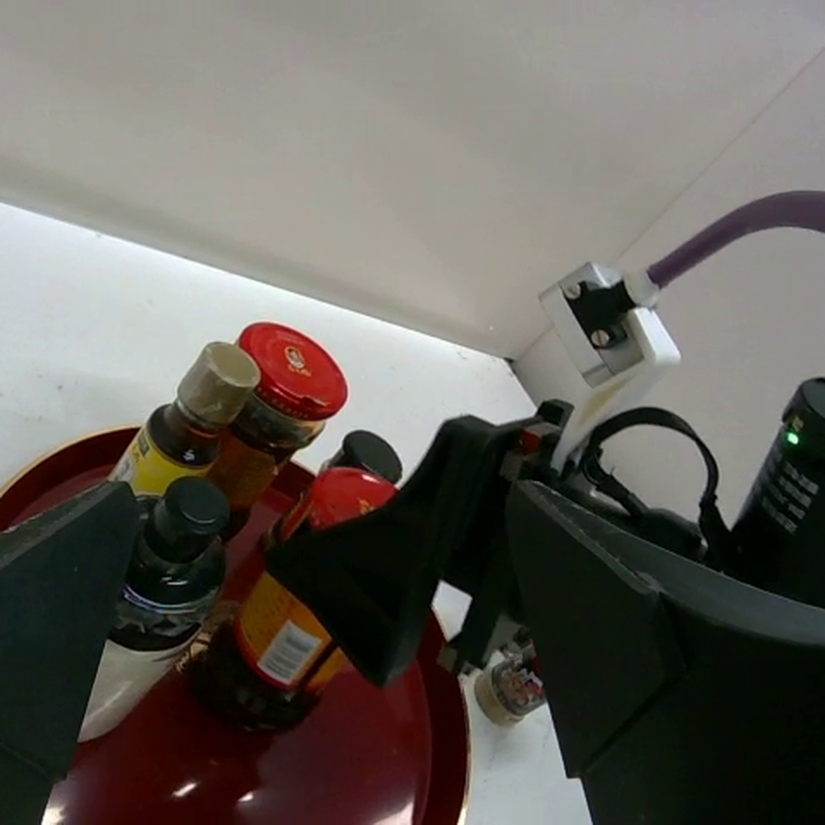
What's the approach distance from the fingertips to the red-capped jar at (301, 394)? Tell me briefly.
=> 14.2 cm from the fingertips.
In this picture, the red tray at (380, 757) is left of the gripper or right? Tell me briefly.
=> I'd say right.
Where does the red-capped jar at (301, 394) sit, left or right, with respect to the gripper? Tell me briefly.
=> Going by the photo, left.
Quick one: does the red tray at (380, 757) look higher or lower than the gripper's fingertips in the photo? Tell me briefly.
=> The red tray at (380, 757) is lower in the photo.
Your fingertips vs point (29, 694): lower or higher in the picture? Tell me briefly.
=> The fingertips are higher in the picture.
